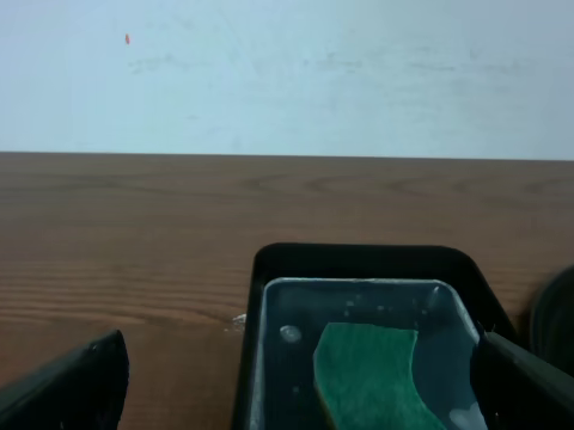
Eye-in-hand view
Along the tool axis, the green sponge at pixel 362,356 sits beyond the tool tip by 12 centimetres.
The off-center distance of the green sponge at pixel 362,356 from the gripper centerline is 4 centimetres right.
